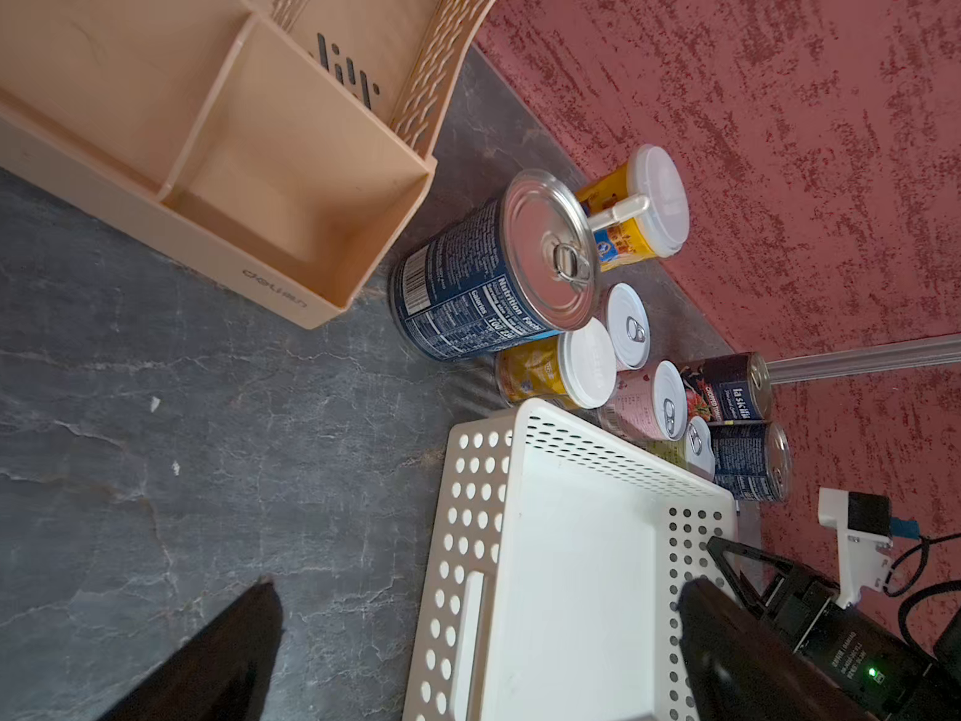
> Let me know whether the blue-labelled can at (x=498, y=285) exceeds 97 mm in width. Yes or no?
No.
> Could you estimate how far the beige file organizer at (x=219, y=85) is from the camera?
153 mm.
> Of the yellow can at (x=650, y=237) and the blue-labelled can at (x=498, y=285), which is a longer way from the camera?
The yellow can.
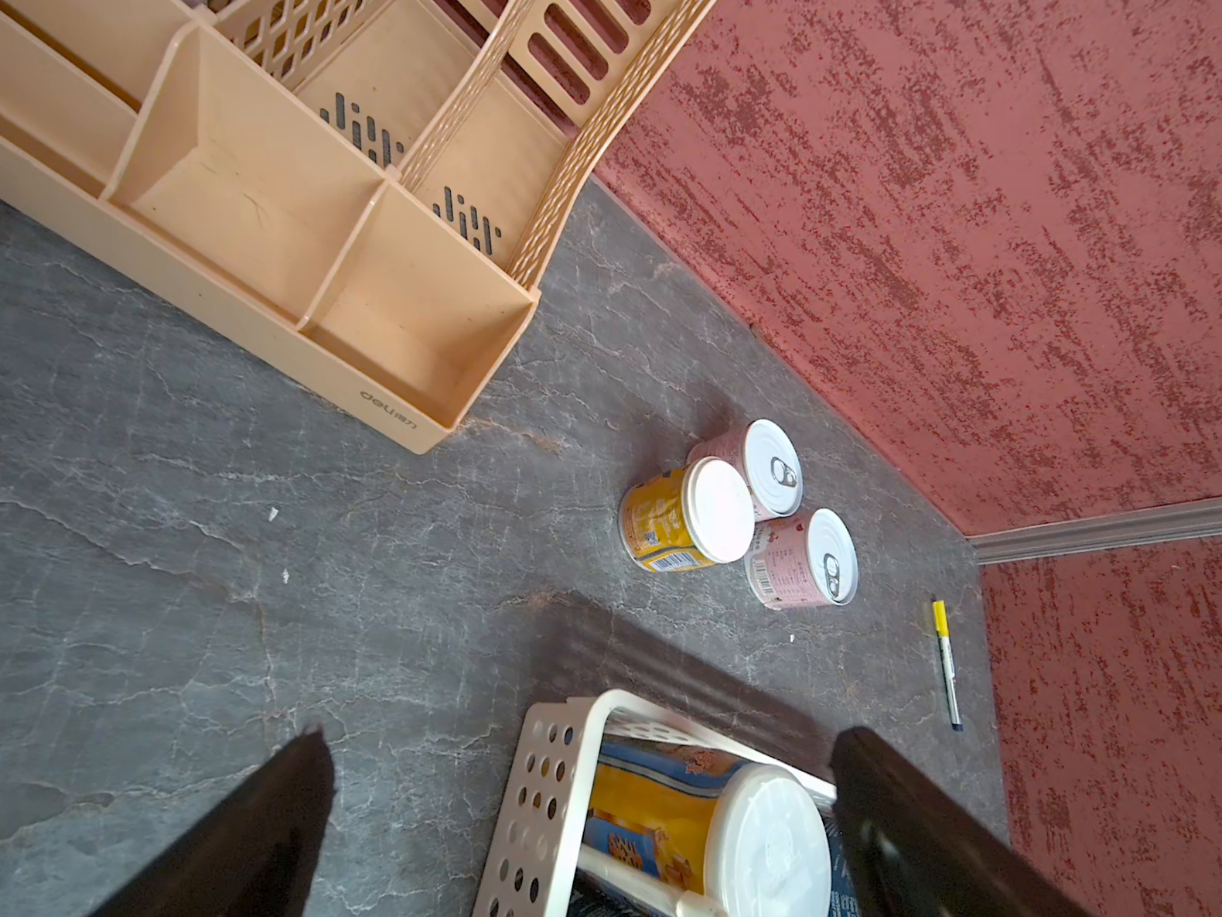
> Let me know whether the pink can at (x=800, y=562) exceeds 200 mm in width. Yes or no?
No.
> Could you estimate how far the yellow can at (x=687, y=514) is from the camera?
333 mm.
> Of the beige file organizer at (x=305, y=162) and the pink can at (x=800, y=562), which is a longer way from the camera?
The pink can.
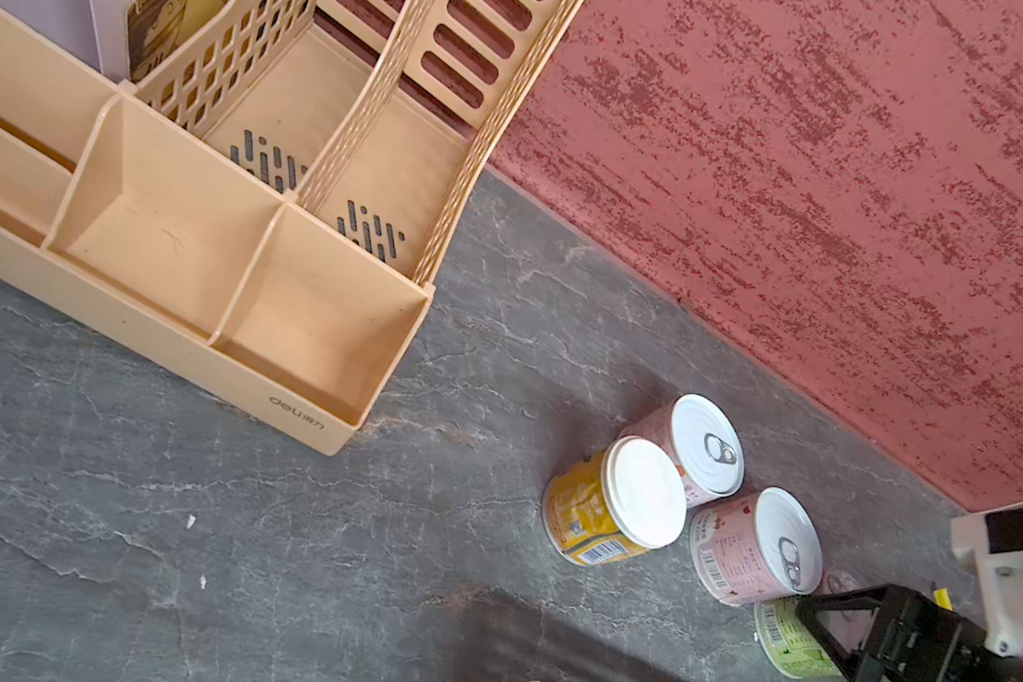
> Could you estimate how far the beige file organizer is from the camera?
308 mm.
